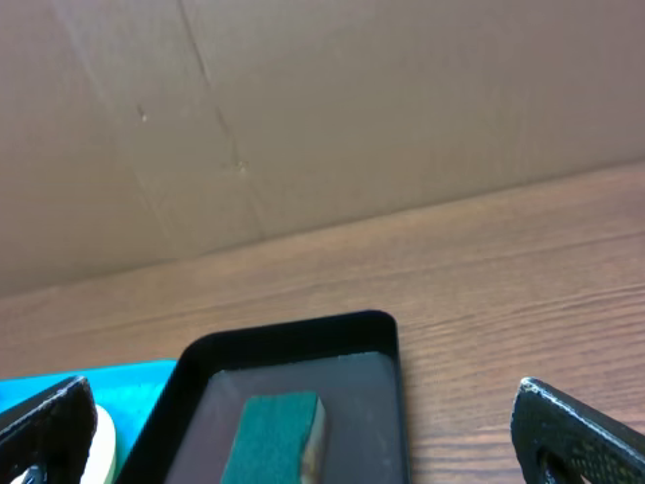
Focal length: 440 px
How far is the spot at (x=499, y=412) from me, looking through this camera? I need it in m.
The camera is 0.297 m from the spot at (x=499, y=412).
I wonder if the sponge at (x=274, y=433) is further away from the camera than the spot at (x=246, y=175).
nope
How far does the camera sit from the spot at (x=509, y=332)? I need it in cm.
35.9 cm, roughly.
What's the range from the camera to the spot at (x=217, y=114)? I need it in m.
0.568 m, roughly.
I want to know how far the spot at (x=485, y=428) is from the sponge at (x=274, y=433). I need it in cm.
roughly 13.7 cm
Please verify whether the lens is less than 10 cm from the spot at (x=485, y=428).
nope
